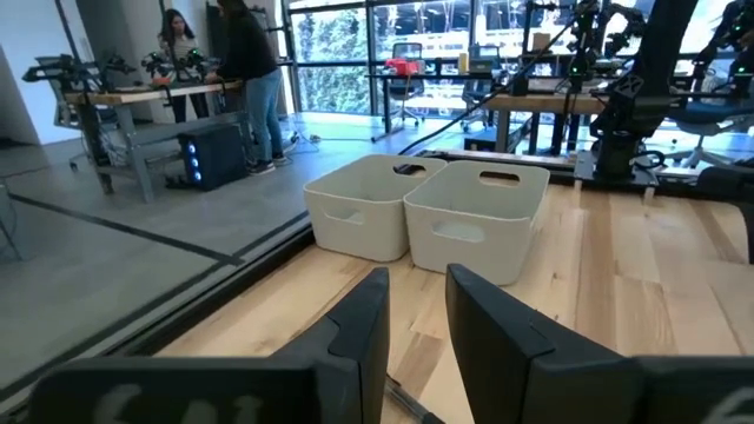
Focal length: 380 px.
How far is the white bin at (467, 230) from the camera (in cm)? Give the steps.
True size ≈ 14.4 cm
Edge pixels: (405, 202), (534, 229)
Apparent size = √((534 − 405)² + (229 − 202)²) = 132 px
Depth = focal length × true size / apparent size = 380 × 14.4 / 132 = 41.5 cm
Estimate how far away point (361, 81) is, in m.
4.455
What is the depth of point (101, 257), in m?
2.342
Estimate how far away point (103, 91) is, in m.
2.960
